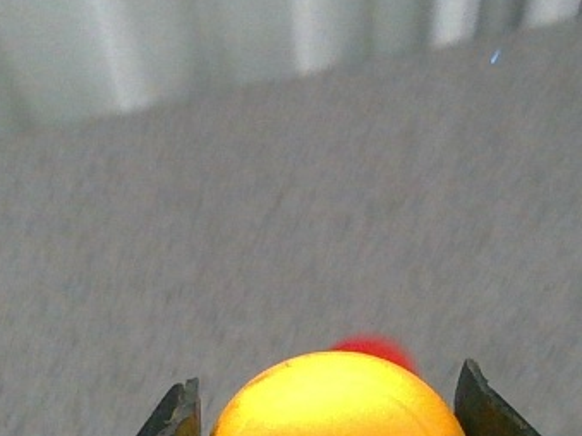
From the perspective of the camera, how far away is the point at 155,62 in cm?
50.1

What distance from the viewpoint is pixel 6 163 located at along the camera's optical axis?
467 millimetres

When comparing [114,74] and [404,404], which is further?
[114,74]

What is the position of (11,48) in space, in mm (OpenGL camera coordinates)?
(-198, 120, -480)

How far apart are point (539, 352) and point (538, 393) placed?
0.024 meters

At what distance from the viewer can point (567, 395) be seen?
32.0 cm

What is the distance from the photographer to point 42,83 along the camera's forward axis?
0.501m

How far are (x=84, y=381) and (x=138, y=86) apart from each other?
0.808 ft

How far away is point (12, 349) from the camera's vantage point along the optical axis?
352mm

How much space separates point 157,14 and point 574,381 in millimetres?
350

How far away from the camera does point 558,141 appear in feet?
1.478

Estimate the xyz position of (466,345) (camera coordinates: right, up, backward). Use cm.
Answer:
(8.6, -6.4, -34.1)

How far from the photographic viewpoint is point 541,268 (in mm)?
374

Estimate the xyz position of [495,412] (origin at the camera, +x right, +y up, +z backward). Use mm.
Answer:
(25, -24, -86)

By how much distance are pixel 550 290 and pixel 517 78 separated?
198mm

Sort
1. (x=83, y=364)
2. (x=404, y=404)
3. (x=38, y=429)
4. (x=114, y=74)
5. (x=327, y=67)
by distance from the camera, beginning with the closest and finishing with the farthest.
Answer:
(x=404, y=404) < (x=38, y=429) < (x=83, y=364) < (x=114, y=74) < (x=327, y=67)

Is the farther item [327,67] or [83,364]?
[327,67]

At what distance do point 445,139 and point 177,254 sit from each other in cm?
19.2

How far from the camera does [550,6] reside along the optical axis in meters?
0.550

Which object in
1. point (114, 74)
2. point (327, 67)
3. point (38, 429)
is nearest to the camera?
point (38, 429)

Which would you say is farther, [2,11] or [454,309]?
[2,11]

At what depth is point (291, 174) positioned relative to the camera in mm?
442

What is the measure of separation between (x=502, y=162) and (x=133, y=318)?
0.246 metres
